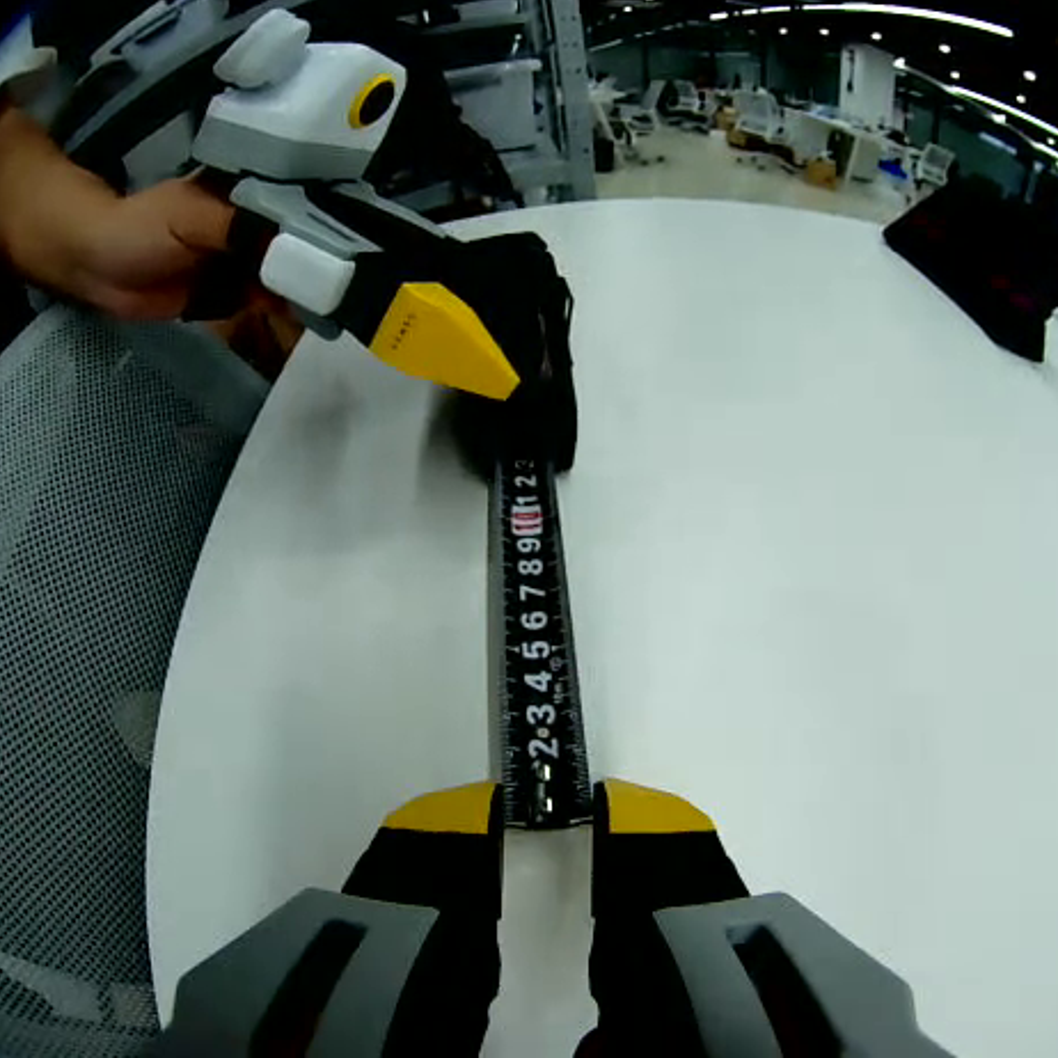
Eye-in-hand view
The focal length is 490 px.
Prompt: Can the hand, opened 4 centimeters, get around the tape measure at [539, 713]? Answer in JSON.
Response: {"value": true}

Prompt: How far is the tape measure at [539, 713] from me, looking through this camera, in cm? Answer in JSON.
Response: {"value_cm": 12.0}

